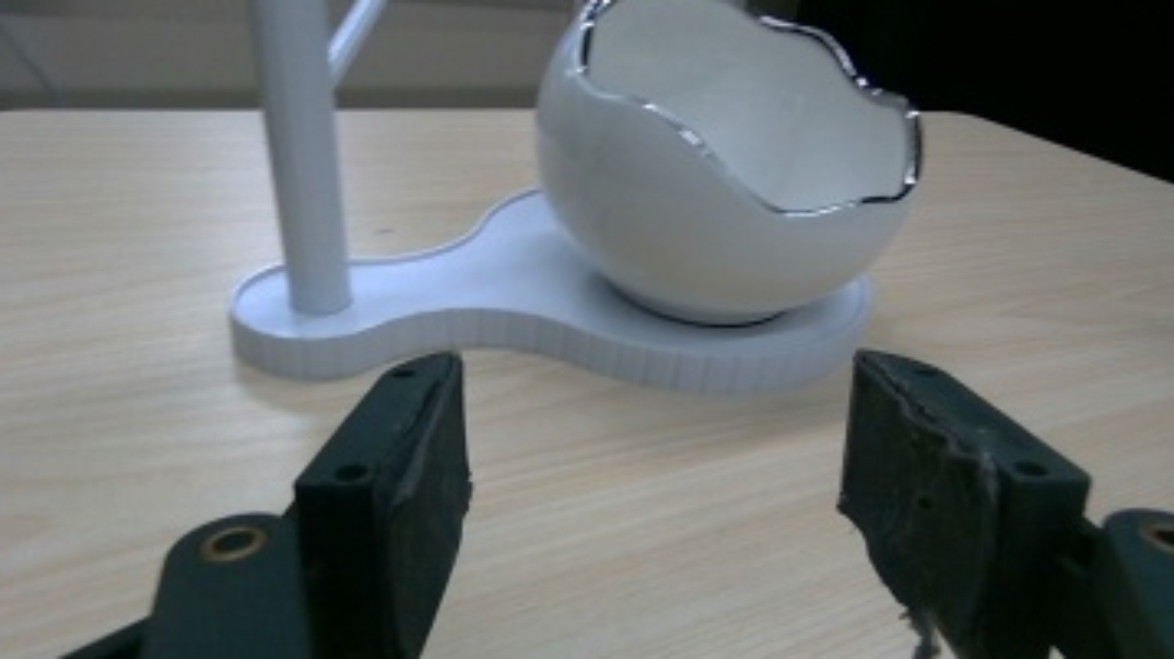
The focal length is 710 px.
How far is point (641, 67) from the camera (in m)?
0.271
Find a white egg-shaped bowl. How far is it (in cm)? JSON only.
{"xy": [687, 195], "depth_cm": 20.5}
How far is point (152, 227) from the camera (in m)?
0.300
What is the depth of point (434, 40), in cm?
153.6
